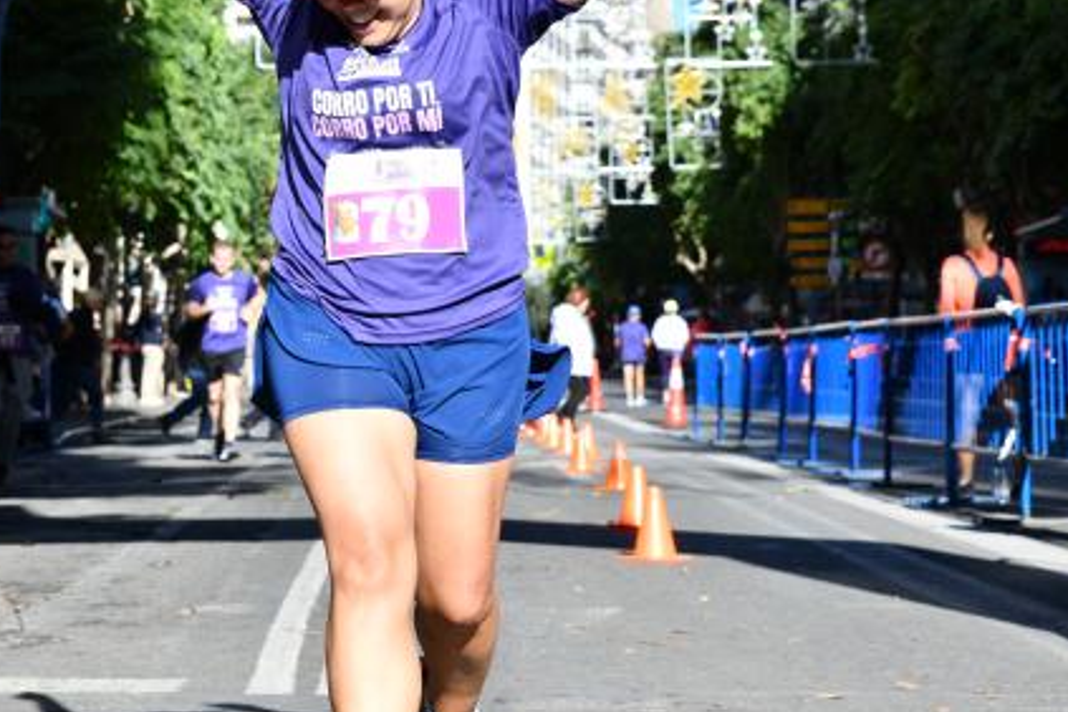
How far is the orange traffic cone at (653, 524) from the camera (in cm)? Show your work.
Edge pixels: (653, 485), (653, 562)
Real size ≈ 33.1 cm
Size in the image = 562 − 485 = 77 px
Focal length ≈ 3170 px
Distance from the camera = focal length × real size / size in the image = 3170 × 33.1 / 77 = 1362.7 cm
